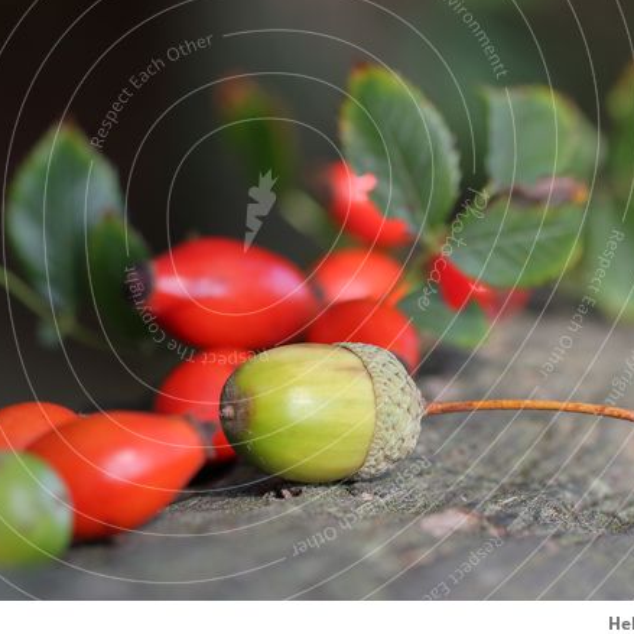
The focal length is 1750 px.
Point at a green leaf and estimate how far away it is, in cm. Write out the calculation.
Pixel: (59, 215)
Endpoints: (55, 317), (68, 127)
Apparent span = √((68 - 55)² + (317 - 127)²) = 190 px
Actual span ≈ 2.6 cm
Depth = focal length × actual span / apparent span = 1750 × 2.6 / 190 = 23.9 cm
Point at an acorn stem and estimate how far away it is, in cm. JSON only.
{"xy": [545, 406], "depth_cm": 23.1}
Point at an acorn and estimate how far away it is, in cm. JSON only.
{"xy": [345, 412], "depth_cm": 20.9}
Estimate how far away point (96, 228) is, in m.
0.235
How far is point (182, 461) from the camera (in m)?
0.211
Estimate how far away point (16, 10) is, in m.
0.264
